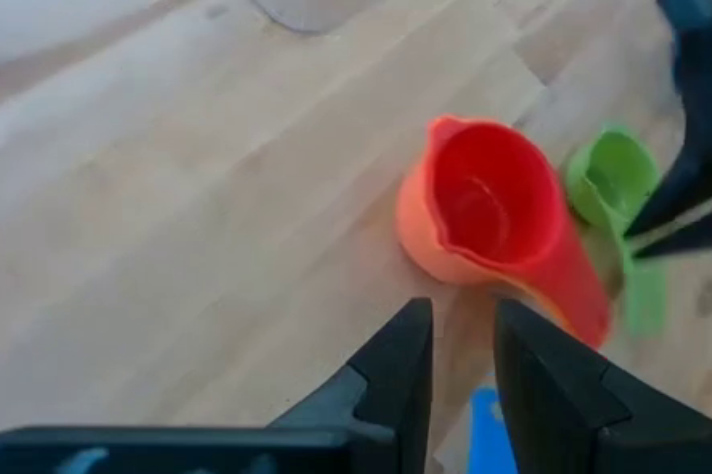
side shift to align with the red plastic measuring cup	right by 2.7 centimetres
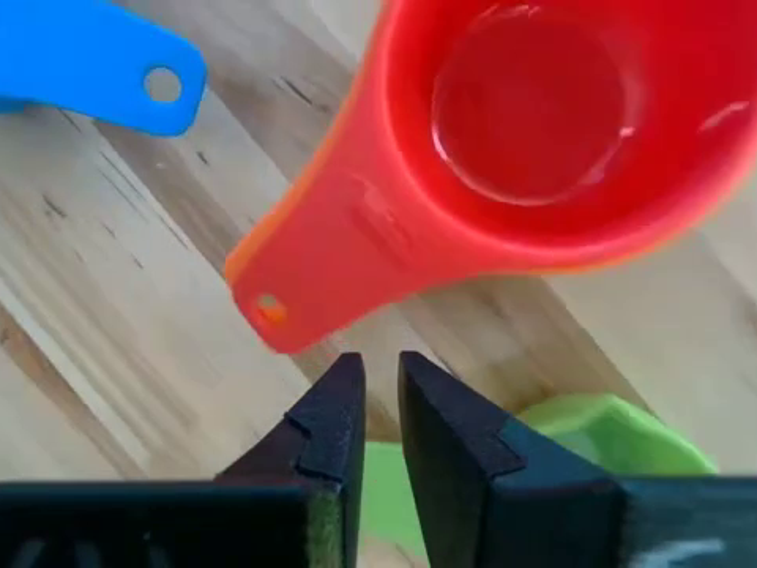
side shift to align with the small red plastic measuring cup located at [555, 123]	right by 5.4 centimetres
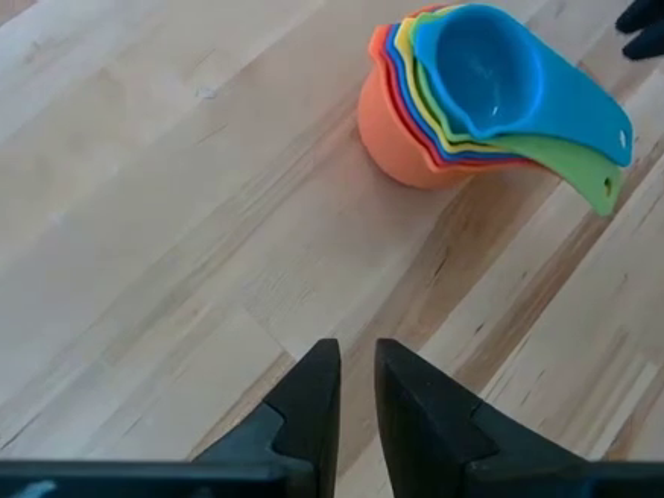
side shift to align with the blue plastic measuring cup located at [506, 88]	right by 8.5 centimetres
